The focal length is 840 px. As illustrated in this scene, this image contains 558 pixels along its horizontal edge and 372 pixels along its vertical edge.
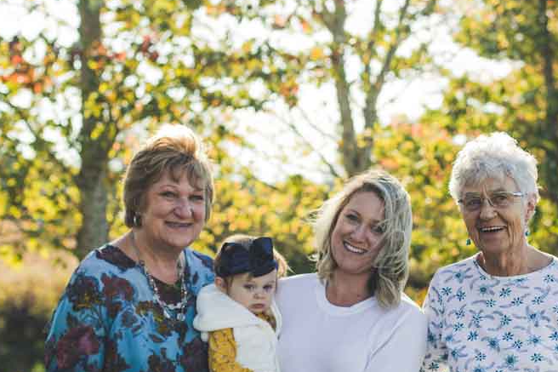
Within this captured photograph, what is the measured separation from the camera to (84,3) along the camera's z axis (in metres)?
6.95

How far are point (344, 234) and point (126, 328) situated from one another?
83 centimetres

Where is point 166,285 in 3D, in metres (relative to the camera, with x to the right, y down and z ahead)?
(-0.40, 0.35, 3.01)

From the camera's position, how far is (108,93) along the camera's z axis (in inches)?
268

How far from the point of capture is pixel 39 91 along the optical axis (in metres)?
6.88

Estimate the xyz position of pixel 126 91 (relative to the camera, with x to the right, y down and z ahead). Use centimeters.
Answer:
(-121, -76, 683)

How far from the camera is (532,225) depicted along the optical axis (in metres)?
7.71

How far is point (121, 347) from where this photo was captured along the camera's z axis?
2791mm

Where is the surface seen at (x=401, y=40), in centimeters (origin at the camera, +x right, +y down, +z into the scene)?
(127, -151, 860)

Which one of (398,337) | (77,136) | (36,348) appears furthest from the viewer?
(36,348)

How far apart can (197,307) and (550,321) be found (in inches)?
49.4

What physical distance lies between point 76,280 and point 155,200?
1.22ft

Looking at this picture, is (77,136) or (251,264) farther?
(77,136)

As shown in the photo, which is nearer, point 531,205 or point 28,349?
point 531,205

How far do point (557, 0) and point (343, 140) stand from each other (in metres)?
2.66

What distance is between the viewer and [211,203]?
311cm

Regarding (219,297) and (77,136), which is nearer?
(219,297)

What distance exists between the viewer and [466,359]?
2.91 meters

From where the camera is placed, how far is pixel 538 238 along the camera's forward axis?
797cm

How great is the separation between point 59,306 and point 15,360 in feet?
51.2

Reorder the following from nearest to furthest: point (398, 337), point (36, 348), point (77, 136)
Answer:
point (398, 337)
point (77, 136)
point (36, 348)

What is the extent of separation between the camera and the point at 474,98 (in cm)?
838

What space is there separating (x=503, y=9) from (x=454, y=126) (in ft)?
5.51
